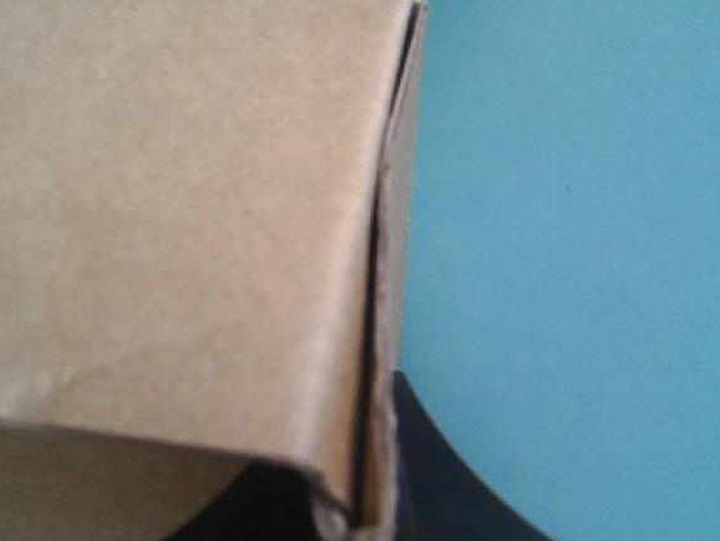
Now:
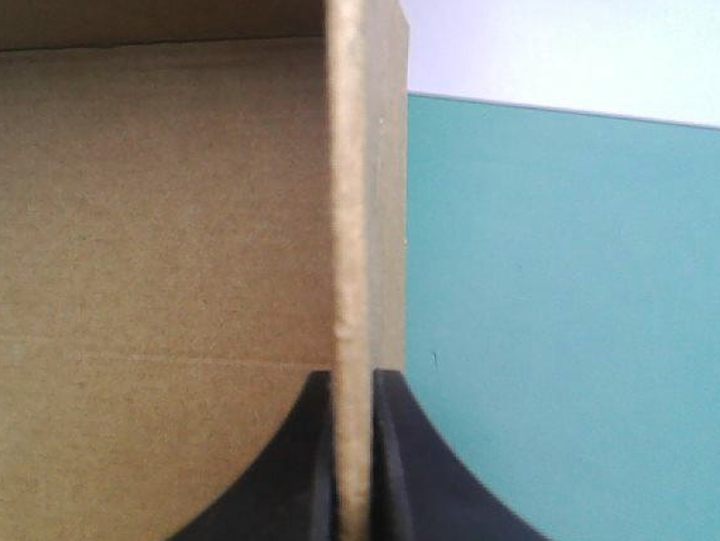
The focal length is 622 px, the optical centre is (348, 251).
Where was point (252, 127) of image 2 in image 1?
out of view
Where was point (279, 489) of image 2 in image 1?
on the gripper
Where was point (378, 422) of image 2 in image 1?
on the gripper
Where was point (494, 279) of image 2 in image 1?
[655, 101]
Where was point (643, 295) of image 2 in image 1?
out of view
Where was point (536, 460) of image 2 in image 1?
[677, 336]
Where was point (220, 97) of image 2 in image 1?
out of view
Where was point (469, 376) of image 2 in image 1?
[603, 219]
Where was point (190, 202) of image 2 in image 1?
out of view
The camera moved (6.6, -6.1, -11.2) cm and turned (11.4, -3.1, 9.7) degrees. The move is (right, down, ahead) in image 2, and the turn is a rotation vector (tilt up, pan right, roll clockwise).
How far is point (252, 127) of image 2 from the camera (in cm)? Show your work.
Same point in image 1: out of view, so can't triangulate
Depth by eye: about 15.5 cm
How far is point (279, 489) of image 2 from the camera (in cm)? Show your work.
Same point in image 1: it moves with the camera, so can't triangulate
Depth by eye: about 7.8 cm
